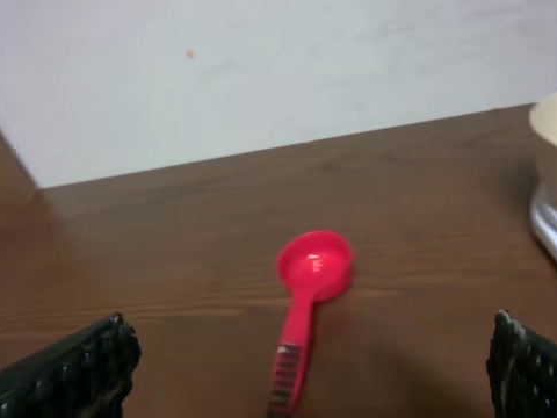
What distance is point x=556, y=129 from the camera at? I'd say 12.2 inches.
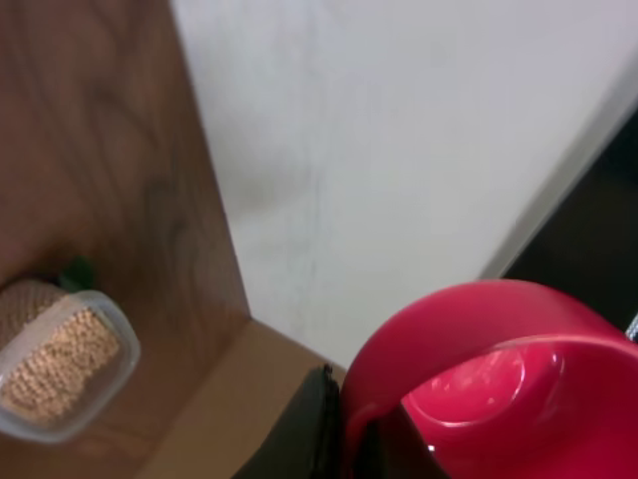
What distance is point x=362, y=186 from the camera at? I'd say 17.6 inches.
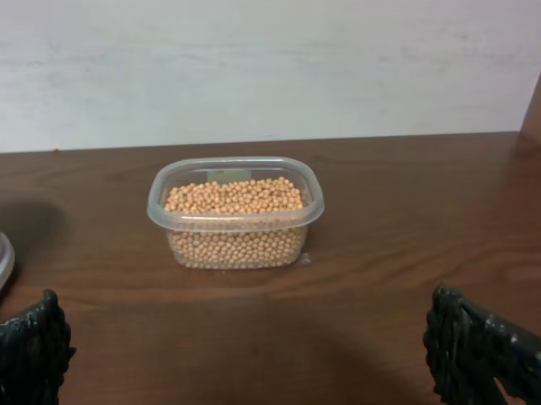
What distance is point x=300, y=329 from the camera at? I'd say 11.5 inches.
